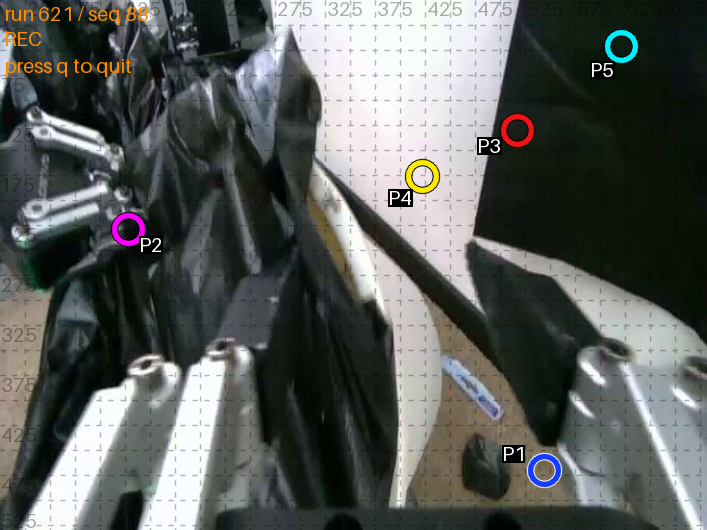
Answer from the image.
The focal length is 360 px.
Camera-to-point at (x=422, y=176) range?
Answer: roughly 58.3 cm
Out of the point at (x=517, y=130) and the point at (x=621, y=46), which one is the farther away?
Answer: the point at (x=517, y=130)
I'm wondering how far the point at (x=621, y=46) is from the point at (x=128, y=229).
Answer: roughly 36.1 cm
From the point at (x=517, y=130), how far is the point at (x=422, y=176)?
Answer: roughly 24.7 cm
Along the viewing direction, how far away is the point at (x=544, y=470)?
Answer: roughly 48.4 cm
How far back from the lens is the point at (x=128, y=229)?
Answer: roughly 22.2 cm
